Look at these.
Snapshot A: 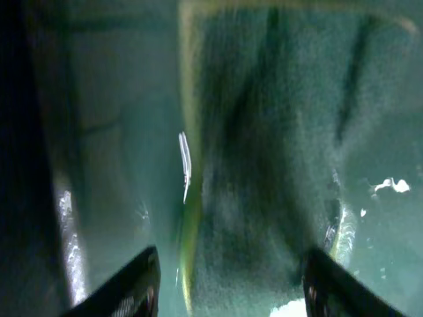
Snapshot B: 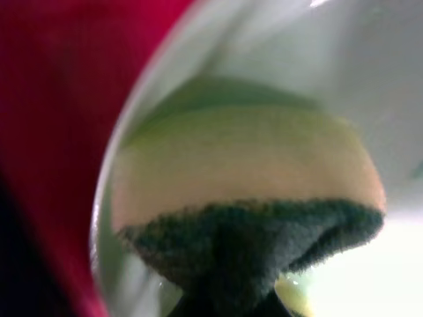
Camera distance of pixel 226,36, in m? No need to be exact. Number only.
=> 0.07
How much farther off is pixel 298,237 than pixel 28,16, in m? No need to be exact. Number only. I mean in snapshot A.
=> 0.02
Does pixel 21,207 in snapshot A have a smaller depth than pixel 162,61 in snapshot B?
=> nope
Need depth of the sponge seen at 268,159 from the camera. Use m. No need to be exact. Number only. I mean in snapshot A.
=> 0.09
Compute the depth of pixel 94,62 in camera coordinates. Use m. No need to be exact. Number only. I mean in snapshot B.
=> 0.07
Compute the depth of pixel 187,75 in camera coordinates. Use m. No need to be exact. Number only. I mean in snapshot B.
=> 0.08
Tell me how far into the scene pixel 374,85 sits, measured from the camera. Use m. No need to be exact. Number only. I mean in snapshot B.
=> 0.08
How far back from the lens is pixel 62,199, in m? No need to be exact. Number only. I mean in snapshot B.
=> 0.09
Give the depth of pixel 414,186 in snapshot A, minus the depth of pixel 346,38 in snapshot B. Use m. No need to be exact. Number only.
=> 0.02
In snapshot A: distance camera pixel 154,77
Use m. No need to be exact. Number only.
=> 0.09
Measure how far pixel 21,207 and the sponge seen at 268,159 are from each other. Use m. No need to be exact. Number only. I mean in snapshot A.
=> 0.09
